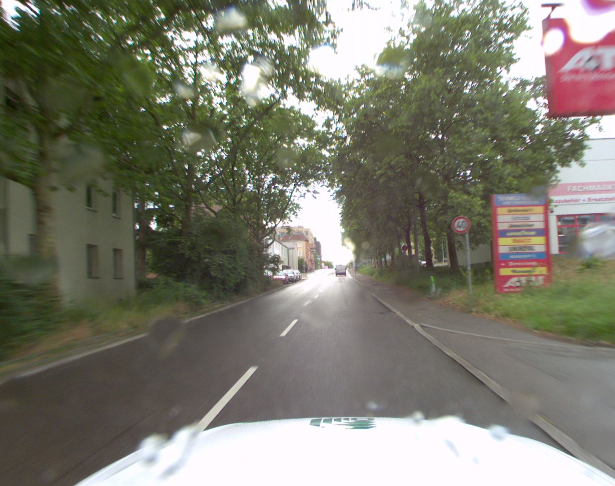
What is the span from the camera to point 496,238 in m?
13.3

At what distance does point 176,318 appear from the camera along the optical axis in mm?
12431

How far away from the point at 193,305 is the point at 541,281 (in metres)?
12.3

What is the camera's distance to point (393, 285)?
29236mm

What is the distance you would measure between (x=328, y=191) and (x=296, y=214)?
7078mm

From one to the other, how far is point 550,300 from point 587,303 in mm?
738

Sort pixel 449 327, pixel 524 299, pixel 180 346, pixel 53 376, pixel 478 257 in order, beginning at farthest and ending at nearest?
pixel 478 257, pixel 524 299, pixel 449 327, pixel 180 346, pixel 53 376

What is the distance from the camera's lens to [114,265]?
2171 centimetres

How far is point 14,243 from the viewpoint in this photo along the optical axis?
15.0m

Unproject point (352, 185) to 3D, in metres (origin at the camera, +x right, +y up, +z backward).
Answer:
(3.61, 4.36, -30.99)

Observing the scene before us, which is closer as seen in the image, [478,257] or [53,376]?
[53,376]

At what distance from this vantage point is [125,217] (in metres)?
22.6

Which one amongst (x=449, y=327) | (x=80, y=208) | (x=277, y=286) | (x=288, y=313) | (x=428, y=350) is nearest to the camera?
(x=428, y=350)

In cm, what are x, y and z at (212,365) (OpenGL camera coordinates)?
(-153, -198, -649)

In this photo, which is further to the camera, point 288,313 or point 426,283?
point 426,283

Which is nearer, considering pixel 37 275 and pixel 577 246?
pixel 37 275

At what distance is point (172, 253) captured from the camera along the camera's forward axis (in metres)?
17.1

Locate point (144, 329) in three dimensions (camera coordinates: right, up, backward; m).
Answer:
(-4.02, -2.14, -10.06)

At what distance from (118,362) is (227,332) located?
132 inches

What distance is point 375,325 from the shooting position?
34.3 feet

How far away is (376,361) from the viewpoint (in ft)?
21.1

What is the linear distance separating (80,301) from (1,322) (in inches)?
99.9

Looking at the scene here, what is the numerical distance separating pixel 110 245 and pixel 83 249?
84.4 inches
